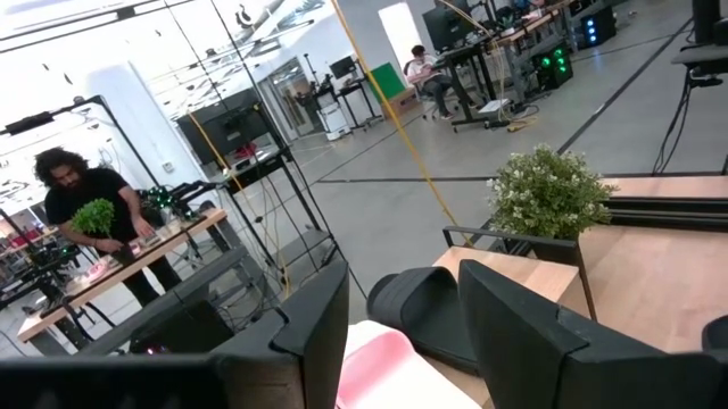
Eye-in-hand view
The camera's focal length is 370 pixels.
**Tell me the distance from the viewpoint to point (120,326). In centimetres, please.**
About 222.1 centimetres.

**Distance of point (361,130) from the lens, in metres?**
About 6.408 metres.

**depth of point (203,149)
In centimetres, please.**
About 266.2 centimetres.

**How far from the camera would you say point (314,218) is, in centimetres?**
About 329.5 centimetres.

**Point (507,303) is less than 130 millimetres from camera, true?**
Yes.

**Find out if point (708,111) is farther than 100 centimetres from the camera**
Yes.

